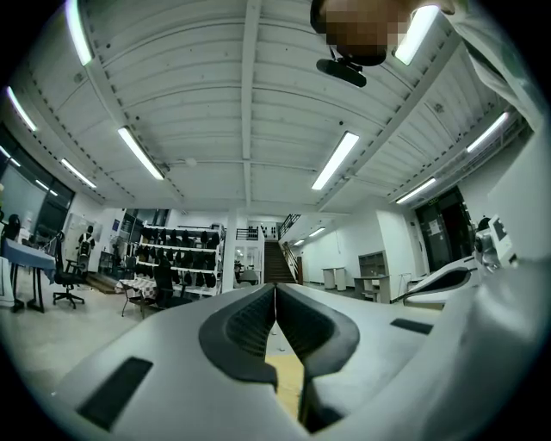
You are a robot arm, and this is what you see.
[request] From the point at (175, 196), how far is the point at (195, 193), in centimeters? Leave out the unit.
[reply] 52.7
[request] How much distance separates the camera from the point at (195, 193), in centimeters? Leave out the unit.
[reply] 309.7
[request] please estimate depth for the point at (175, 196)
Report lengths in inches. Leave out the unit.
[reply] 112.4
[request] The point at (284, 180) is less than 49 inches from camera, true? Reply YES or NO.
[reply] NO
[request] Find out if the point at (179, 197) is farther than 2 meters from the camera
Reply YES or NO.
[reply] YES
